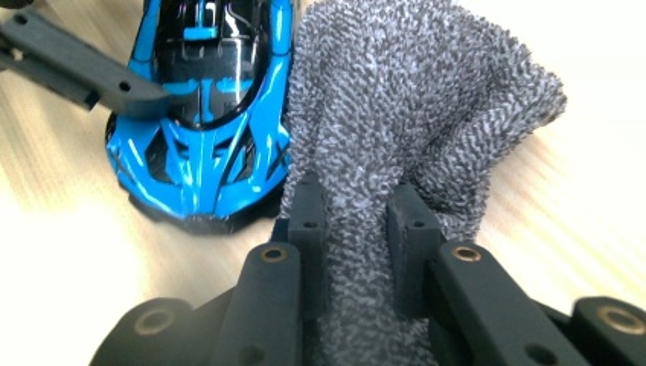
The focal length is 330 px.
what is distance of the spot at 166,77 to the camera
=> 12.1 cm
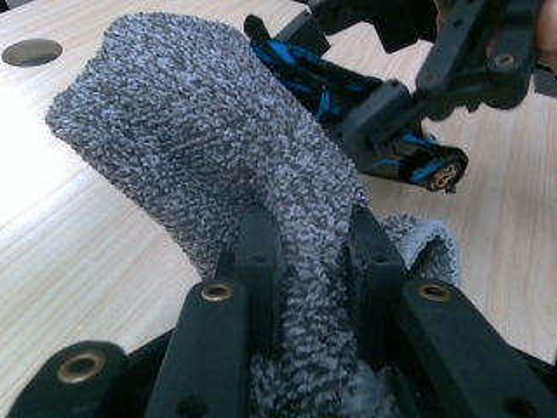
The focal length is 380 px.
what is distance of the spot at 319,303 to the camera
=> 8.1 cm
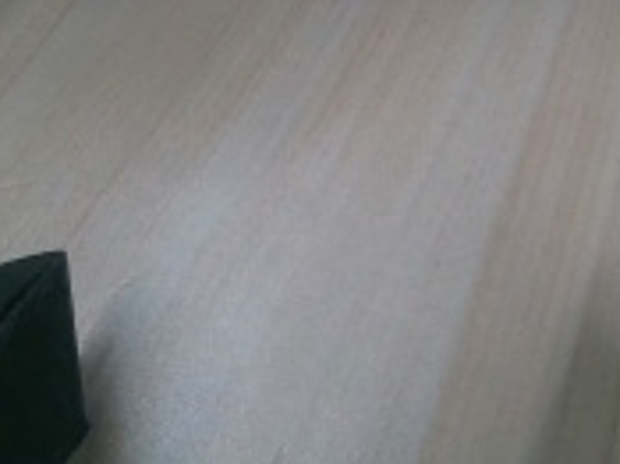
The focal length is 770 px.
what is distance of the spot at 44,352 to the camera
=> 7.8 cm
